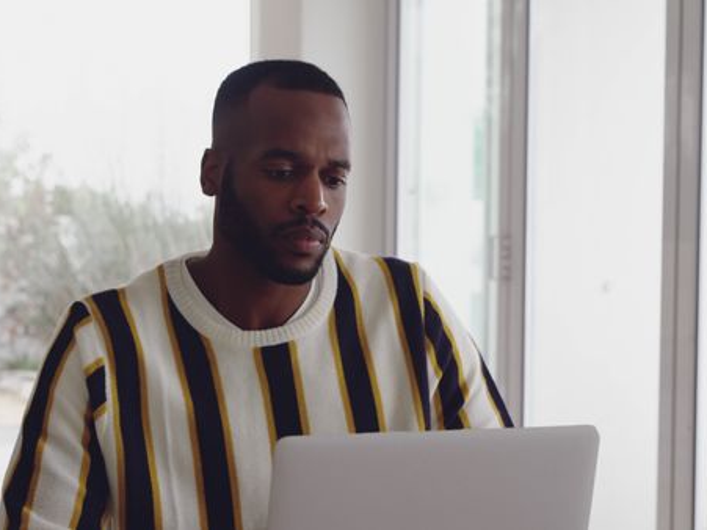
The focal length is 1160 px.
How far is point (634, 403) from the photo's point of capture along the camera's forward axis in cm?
264

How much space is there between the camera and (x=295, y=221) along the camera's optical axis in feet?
3.89

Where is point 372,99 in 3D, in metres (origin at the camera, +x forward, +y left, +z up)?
(3.87, -0.06, 0.55)

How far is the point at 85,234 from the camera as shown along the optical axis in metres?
4.79

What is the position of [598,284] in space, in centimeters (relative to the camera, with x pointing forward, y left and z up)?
(277, -58, -5)

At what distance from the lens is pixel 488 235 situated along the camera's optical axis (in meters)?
3.26

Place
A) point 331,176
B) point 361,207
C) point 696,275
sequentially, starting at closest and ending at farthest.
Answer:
point 331,176 < point 696,275 < point 361,207

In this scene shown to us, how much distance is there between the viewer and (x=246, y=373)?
3.93 ft

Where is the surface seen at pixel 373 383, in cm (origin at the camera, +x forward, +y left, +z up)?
(125, -2, -13)

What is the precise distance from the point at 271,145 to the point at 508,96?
200cm

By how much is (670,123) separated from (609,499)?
2.96ft

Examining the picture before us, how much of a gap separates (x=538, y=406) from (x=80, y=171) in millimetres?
2500

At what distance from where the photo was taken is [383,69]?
12.7 feet

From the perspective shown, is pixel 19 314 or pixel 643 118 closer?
pixel 643 118

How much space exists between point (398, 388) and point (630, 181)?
59.7 inches

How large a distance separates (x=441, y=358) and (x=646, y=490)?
1.52 m

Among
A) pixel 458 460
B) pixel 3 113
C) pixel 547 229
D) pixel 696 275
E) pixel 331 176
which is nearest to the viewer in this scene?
pixel 458 460

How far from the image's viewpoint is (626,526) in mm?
2712

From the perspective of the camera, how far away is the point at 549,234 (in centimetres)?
300

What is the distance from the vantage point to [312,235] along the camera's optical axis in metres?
1.18

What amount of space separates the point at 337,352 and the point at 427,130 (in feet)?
8.35

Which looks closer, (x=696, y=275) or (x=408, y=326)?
(x=408, y=326)
